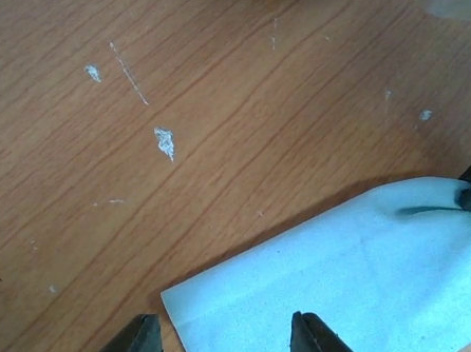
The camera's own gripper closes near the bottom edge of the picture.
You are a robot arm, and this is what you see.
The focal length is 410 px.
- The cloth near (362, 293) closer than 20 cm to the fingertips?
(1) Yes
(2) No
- 1
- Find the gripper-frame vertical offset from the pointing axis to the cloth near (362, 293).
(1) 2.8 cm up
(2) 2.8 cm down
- 2
